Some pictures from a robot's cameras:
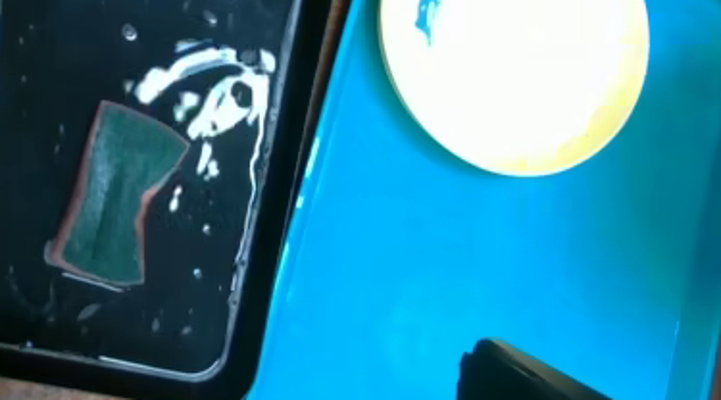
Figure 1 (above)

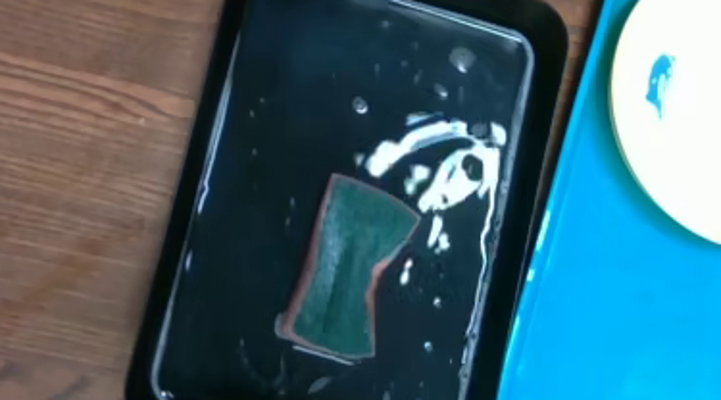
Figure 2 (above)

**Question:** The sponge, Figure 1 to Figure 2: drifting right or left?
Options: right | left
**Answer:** right

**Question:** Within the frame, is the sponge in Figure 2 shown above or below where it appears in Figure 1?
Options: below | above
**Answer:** below

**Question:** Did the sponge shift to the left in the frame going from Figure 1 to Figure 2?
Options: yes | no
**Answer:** no

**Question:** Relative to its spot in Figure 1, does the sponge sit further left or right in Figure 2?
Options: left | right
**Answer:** right

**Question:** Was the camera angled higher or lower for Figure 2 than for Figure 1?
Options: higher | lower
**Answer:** higher

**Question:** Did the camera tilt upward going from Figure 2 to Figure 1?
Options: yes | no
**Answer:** no

